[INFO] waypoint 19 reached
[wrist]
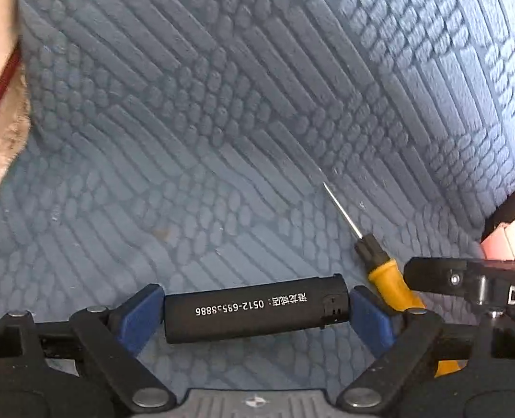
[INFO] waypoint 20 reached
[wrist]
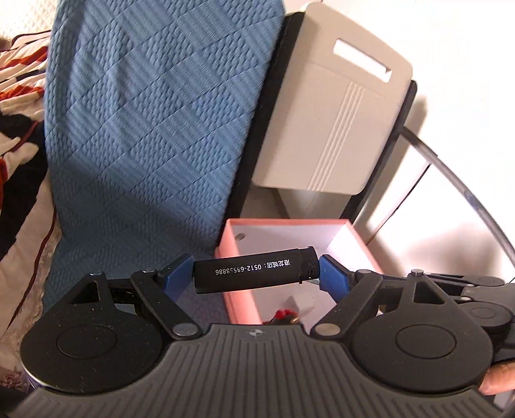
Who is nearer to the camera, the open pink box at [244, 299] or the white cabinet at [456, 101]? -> The open pink box.
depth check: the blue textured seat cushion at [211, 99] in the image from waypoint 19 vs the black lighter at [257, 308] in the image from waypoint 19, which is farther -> The blue textured seat cushion.
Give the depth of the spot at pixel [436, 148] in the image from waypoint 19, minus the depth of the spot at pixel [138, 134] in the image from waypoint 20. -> -0.127 m.
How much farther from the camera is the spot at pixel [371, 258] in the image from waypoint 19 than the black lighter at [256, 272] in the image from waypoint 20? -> 0.062 m.
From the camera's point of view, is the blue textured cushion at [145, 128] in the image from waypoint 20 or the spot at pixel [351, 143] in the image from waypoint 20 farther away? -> The spot at pixel [351, 143] in the image from waypoint 20.
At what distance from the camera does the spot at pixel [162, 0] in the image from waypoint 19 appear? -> 0.156 m.
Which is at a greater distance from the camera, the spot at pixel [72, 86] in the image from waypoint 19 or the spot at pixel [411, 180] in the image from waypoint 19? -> The spot at pixel [411, 180] in the image from waypoint 19.
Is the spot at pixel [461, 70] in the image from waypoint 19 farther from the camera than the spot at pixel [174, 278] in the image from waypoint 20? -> Yes.
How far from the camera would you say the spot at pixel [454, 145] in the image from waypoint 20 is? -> 0.444 m.
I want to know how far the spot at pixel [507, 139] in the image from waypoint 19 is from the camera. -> 0.190 m.
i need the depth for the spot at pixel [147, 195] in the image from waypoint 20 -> 0.407 m.
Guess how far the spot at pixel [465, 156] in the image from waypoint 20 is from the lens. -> 0.415 m.
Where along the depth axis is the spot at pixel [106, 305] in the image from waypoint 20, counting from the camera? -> 0.065 m.
